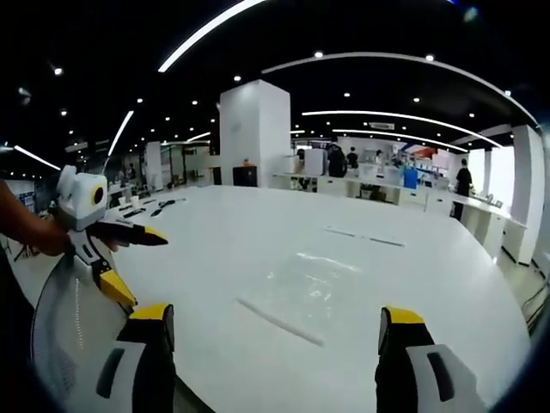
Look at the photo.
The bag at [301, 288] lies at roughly 33 cm from the camera.
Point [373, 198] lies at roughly 442 cm from the camera.
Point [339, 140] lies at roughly 545 cm from the camera.
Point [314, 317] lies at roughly 26 cm from the camera.
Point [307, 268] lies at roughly 40 cm from the camera.
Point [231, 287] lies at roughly 33 cm from the camera.
